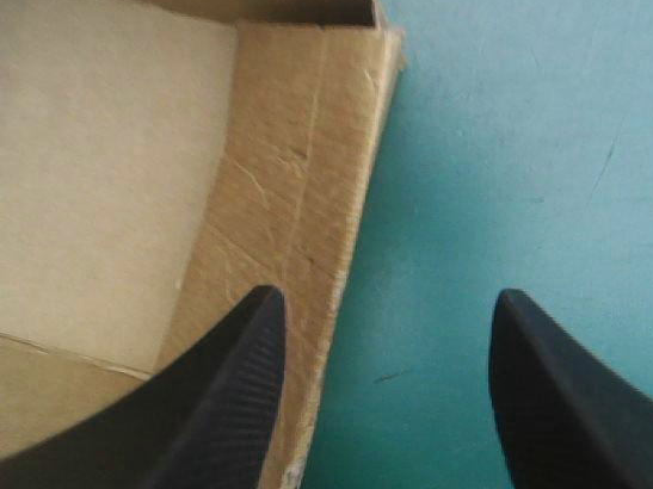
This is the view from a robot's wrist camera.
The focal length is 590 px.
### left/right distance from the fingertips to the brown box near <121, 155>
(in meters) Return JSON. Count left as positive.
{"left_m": 0.122}

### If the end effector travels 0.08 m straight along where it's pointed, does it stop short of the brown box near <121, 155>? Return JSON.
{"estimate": true}

